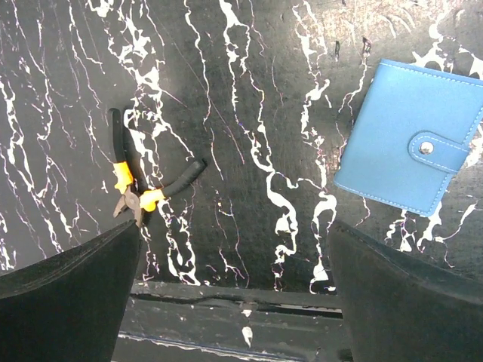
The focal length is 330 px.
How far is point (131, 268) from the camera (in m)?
0.136
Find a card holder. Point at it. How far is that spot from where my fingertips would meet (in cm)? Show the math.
Where the fingertips would meet: pixel (232, 226), depth: about 14.9 cm
Card holder: pixel (426, 105), depth: about 23.1 cm
Ahead = object depth - fingertip depth = 23.1 - 14.9 = 8.2 cm
Right of the fingertips: about 13.7 cm
Down from the fingertips: about -7.5 cm
Straight-line distance = sqrt(ahead^2 + right^2 + down^2) = sqrt(8.2^2 + 13.7^2 + (-7.5)^2) = 17.6 cm
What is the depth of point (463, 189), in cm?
25.7
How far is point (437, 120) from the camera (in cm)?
23.1
